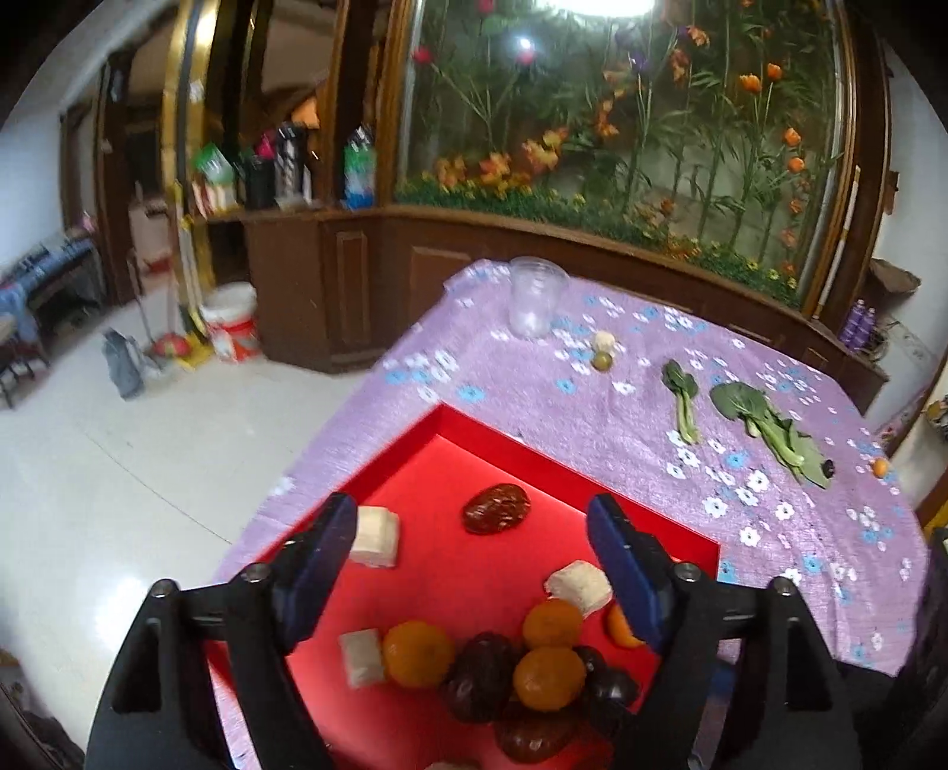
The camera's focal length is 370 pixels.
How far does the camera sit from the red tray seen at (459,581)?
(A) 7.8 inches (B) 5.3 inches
A
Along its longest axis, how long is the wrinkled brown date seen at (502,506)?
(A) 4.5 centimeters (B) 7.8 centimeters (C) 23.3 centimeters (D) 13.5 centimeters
A
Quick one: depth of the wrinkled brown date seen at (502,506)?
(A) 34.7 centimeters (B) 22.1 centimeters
B
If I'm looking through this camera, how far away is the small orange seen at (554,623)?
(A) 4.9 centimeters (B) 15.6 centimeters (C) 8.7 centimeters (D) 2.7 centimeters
B
